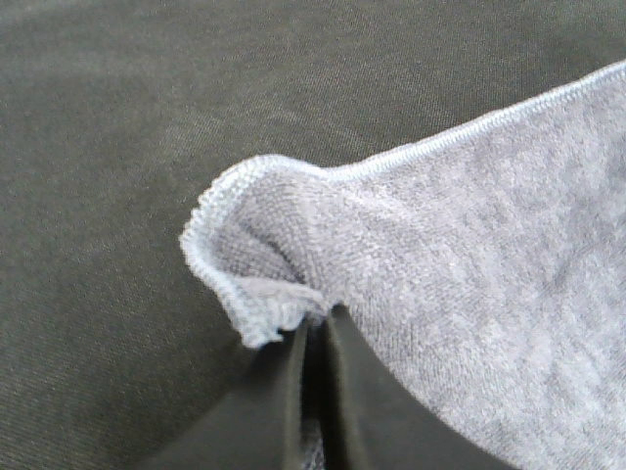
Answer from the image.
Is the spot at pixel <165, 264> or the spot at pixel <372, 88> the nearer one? the spot at pixel <165, 264>
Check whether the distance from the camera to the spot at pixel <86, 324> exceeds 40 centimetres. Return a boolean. false
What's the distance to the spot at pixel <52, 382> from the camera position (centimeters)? 24.4 centimetres
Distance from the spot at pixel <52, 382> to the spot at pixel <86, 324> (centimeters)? 3.2 centimetres
